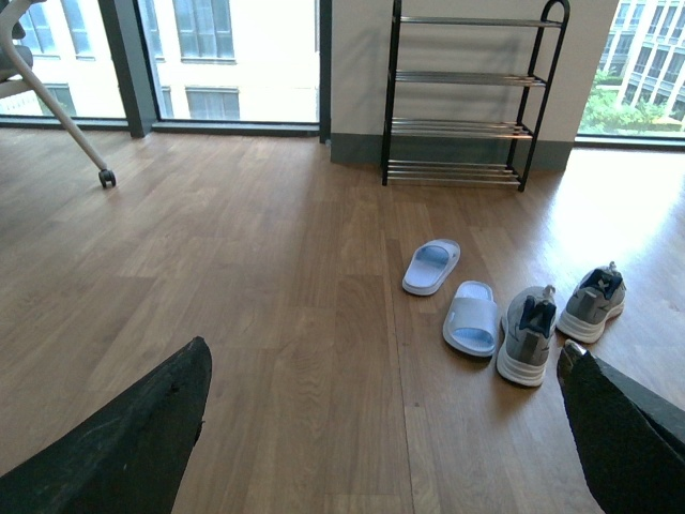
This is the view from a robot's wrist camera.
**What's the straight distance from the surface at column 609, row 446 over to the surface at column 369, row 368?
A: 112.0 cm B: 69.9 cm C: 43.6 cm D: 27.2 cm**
B: 69.9 cm

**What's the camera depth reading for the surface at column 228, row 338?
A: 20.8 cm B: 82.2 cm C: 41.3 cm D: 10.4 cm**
B: 82.2 cm

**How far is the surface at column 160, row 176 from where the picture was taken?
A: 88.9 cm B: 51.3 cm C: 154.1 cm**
C: 154.1 cm

